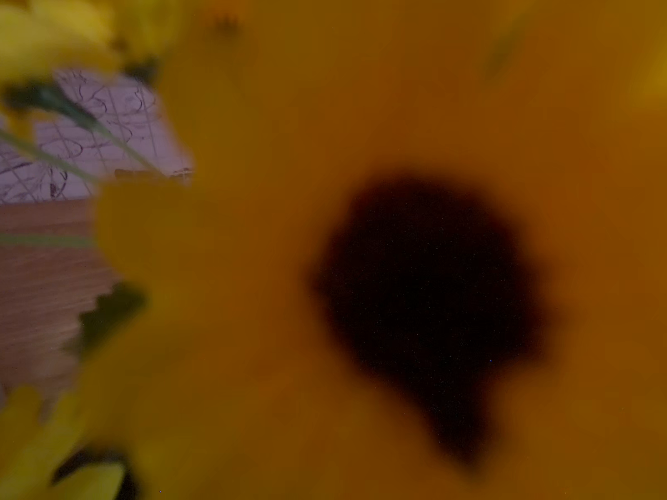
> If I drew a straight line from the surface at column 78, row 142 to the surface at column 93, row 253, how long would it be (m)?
That's roughly 0.09 metres.
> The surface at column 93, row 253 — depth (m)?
It's about 0.14 metres away.
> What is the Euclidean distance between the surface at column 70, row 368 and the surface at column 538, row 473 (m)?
0.16 metres or so.
